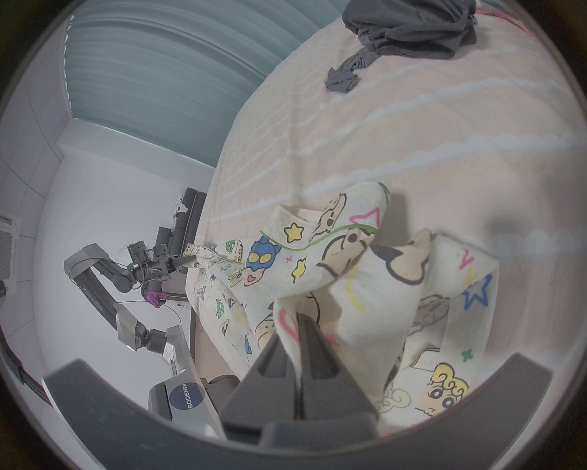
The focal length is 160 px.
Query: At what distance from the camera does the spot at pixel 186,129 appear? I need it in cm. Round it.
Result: 149
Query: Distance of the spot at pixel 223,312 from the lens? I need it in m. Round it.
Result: 0.30
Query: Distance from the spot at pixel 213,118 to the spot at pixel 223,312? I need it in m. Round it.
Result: 1.97
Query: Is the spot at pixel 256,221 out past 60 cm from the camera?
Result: no
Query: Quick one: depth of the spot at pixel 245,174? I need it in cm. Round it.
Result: 41
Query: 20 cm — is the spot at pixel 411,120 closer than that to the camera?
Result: yes
